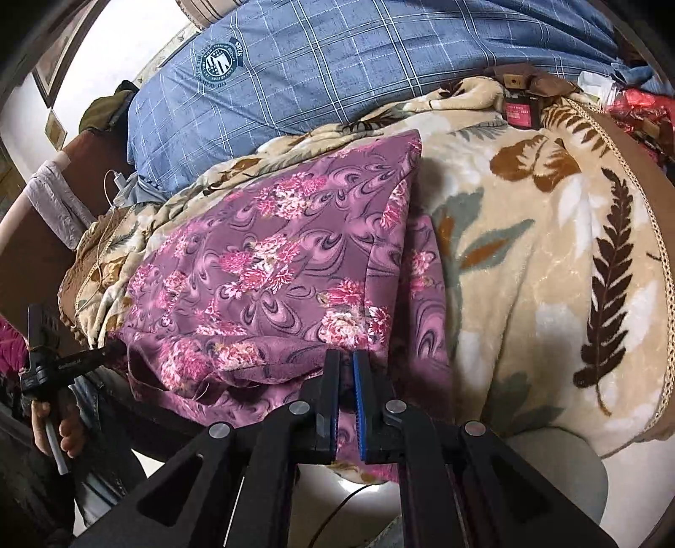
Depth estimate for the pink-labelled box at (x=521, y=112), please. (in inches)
9.7 in
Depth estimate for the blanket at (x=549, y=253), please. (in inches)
5.9 in
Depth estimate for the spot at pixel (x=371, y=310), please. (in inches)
5.6 in
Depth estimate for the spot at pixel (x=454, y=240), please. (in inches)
7.8 in
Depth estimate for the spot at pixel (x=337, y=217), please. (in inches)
7.3 in
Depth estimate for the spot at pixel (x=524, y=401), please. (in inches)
5.1 in
